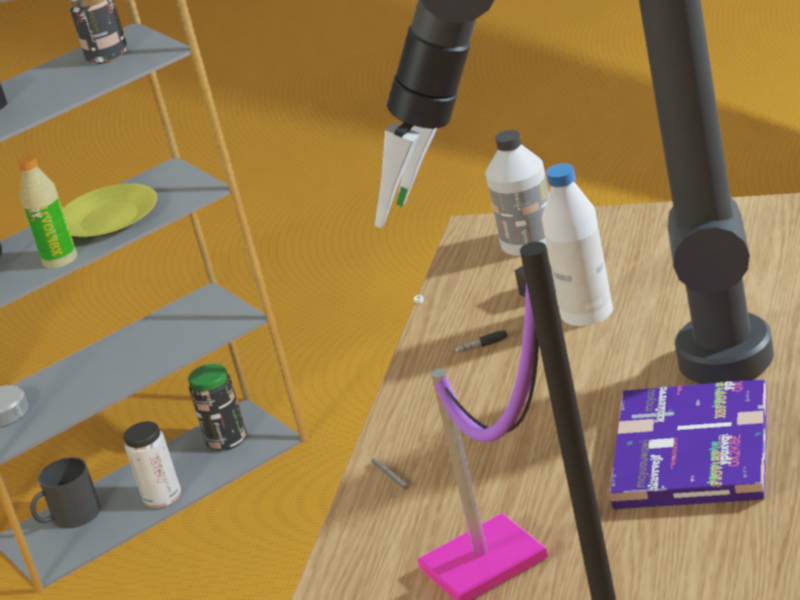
The front-to-back separation from the box at column 690, row 445 back to the spot at pixel column 526, row 170 is 0.39 m.
The spot at pixel column 605, row 269 sits 2.33 m from the camera.
From the viewpoint of this photo, the plug at column 485, row 340 is 2.34 m away.
The estimated depth of the bottle at column 575, row 251 from the camera is 2.29 m.
The camera is separated from the spot at pixel column 515, row 139 by 2.45 m.
The distance between the lens and the spot at pixel column 528, row 191 is 2.46 m.
distance from the spot at pixel column 605, row 197 to the plug at column 485, row 340 is roughly 2.06 m
